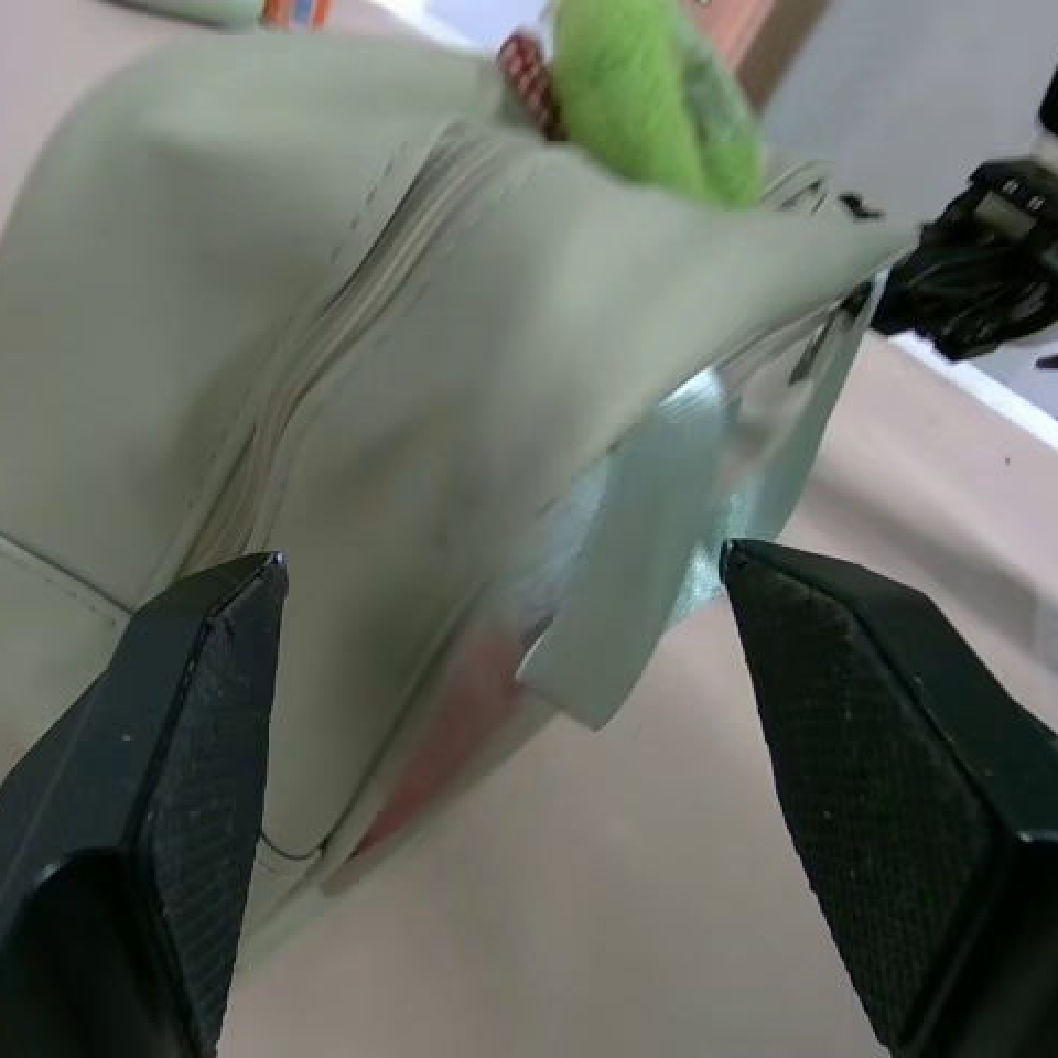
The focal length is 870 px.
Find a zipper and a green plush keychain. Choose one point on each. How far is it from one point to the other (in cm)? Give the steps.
Zipper: at (461, 164), depth ≈ 10.9 cm
Green plush keychain: at (653, 100), depth ≈ 13.2 cm
Difference across the image ≈ 3.6 cm
Depth difference = 13.2 - 10.9 = 2.3 cm
Straight-line distance = √(difference across the image² + depth difference²) = √(3.6² + 2.3²) = 4.3 cm
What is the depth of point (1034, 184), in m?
0.282
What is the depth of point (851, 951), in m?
0.076
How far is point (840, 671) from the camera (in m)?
0.076
